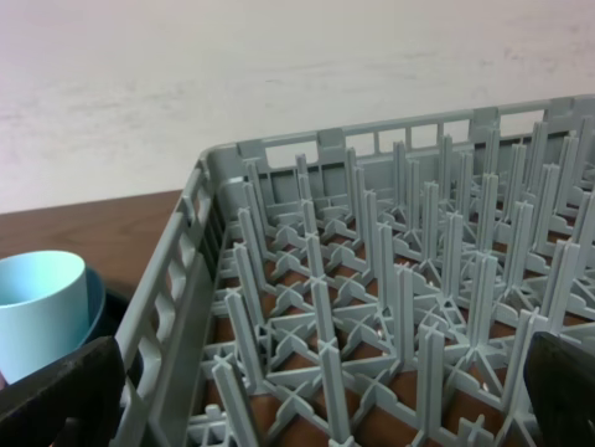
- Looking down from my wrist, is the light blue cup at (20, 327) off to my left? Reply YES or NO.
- YES
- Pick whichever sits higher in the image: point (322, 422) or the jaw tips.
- the jaw tips
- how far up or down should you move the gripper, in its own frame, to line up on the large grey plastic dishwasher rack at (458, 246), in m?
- down: 0.080m
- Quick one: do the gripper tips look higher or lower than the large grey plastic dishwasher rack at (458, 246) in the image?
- lower
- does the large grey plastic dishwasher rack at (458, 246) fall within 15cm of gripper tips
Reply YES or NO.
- NO
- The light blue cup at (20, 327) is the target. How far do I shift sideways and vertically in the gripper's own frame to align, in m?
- left: 0.198m; down: 0.100m
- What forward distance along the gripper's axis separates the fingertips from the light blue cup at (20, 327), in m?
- roughly 0.135m
